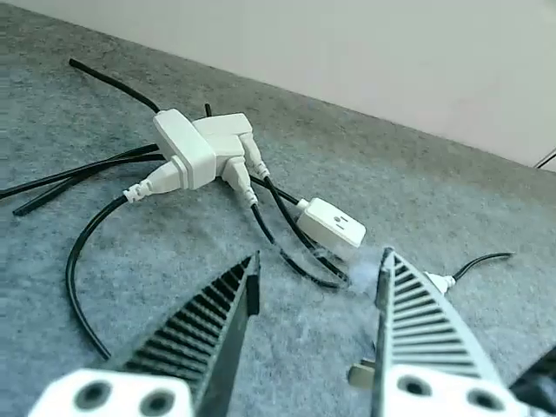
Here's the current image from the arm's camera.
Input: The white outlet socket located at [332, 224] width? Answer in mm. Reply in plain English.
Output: To fit around the white outlet socket located at [332, 224], the fingers should spread 32 mm.
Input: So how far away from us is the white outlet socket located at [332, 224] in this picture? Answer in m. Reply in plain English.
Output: Relative to the camera, the white outlet socket located at [332, 224] sits at a depth of 0.287 m.
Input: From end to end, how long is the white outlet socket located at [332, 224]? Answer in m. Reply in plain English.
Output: The real-world length of the white outlet socket located at [332, 224] comes to approximately 0.055 m.
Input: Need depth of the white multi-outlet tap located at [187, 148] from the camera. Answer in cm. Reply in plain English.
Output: The camera is separated from the white multi-outlet tap located at [187, 148] by 24.9 cm.
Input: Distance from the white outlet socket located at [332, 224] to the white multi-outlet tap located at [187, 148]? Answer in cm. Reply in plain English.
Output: In the real scene, the white multi-outlet tap located at [187, 148] and the white outlet socket located at [332, 224] are separated by 11.6 cm, point to point.
